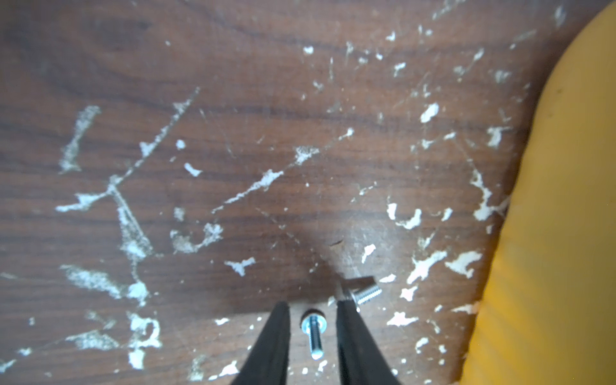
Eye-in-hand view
**how far to strafe and how far to raise or lower to aim at the screw located at (313, 325)
I need it in millimeters. Roughly is fine. Use a full sentence.**
The alignment correction needed for the screw located at (313, 325) in the gripper's frame is 1 millimeter right and 9 millimeters down.

